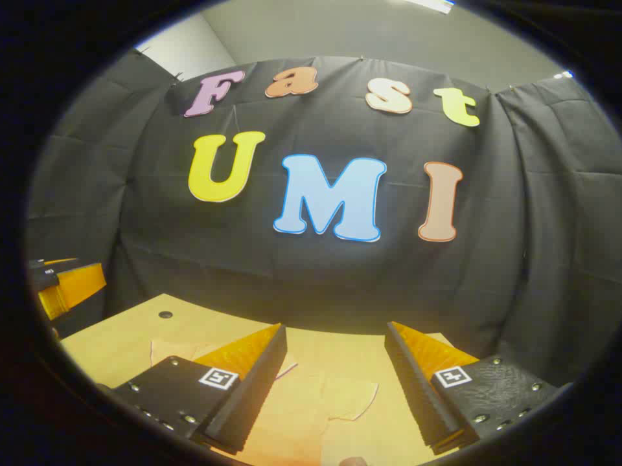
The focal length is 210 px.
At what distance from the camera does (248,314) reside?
2.220 feet

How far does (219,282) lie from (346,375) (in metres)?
0.549

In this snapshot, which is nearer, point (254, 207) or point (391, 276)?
point (391, 276)

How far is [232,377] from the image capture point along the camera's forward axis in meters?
0.064

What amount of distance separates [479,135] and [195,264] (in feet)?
4.185

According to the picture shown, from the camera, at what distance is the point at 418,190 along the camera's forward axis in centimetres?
59.9

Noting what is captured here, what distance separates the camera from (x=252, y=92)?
2.237 feet

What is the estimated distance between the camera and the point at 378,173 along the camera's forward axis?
61.8 cm

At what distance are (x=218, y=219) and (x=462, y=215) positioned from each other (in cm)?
86.5

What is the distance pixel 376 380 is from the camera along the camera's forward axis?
1.190 feet

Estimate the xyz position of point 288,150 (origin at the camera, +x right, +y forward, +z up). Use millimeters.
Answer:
(-83, 659, 321)

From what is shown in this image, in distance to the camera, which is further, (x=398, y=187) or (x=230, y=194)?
(x=230, y=194)

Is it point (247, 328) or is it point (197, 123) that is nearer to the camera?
point (247, 328)

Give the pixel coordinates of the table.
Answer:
(127, 336)

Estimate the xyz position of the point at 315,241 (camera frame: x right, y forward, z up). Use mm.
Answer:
(15, 653, -29)

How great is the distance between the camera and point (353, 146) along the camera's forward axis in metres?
0.628

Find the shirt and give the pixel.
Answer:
(309, 401)

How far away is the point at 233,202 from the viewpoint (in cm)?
68.8

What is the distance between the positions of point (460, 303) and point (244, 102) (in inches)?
49.80
